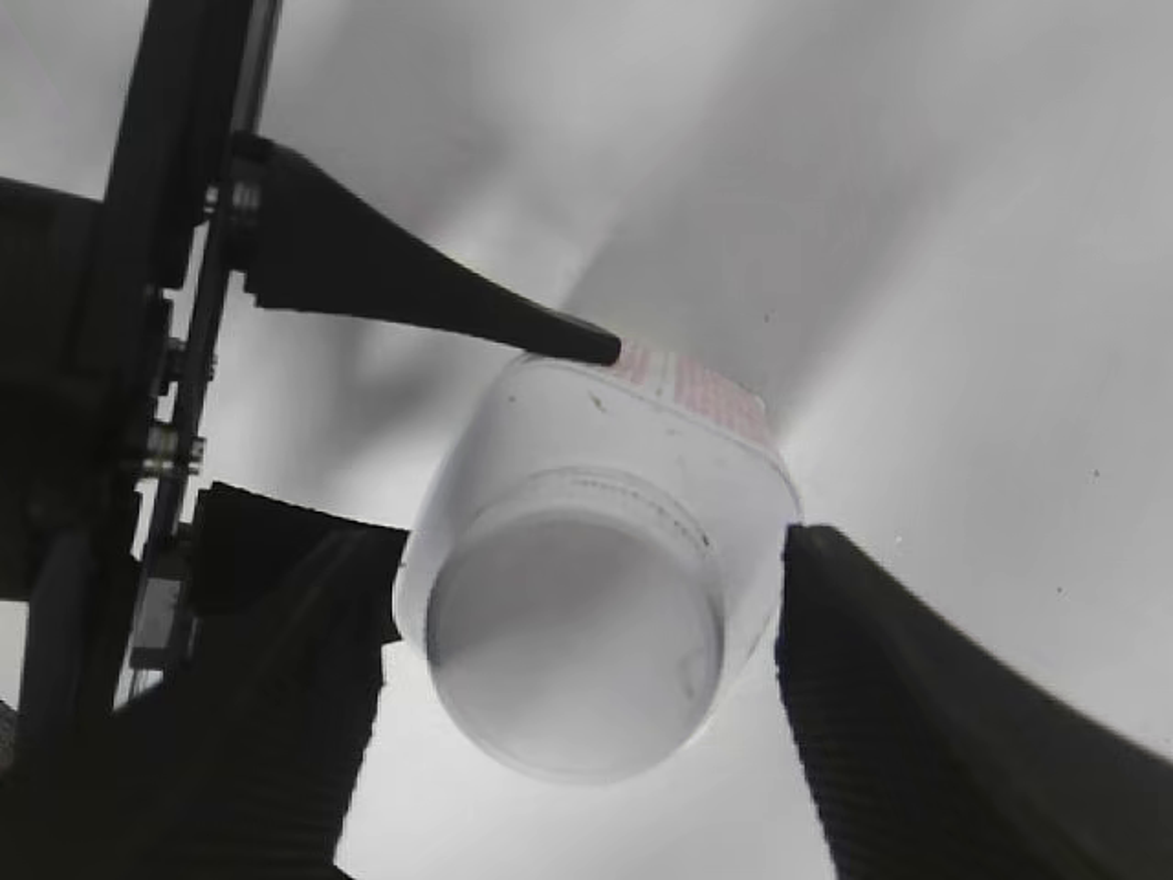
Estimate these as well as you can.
Q1. What does the white cap at [576, 640] measure across? Use inches.
A1. 1.5

